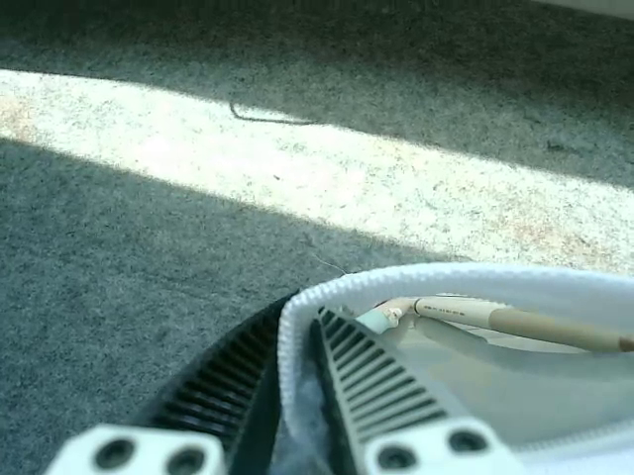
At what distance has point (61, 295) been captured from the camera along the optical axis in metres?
0.275

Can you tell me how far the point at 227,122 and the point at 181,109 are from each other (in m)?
0.033

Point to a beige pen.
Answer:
[515, 321]

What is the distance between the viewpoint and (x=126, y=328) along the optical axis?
0.889 ft

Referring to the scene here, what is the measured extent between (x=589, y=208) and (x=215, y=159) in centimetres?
25.4

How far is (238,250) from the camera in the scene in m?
0.286

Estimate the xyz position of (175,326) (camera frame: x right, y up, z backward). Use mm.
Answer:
(-84, -55, -272)

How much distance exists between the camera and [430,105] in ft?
1.045

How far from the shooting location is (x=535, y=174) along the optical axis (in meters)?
0.307

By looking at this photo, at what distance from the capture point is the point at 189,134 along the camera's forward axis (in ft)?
1.005

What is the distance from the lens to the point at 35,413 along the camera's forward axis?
25.7cm

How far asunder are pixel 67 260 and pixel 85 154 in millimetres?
72

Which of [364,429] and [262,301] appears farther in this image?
[262,301]

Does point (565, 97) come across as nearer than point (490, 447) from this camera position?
No

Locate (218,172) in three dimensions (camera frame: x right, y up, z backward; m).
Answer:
(-0.064, 0.042, -0.300)

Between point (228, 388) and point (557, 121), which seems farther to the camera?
point (557, 121)

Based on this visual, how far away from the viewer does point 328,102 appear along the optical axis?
31.6 cm

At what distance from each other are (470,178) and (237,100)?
0.169 metres
